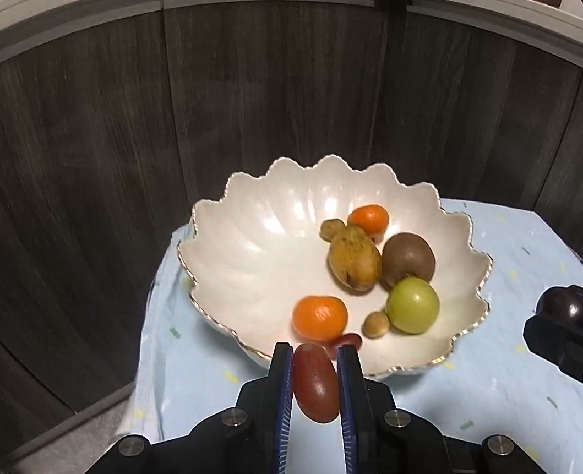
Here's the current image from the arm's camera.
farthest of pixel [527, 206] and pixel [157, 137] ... Pixel [527, 206]
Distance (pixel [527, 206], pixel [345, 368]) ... 569 mm
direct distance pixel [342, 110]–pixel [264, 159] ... 194 mm
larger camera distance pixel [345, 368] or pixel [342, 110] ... Pixel [342, 110]
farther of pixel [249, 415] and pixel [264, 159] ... Pixel [264, 159]
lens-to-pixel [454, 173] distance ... 600 mm
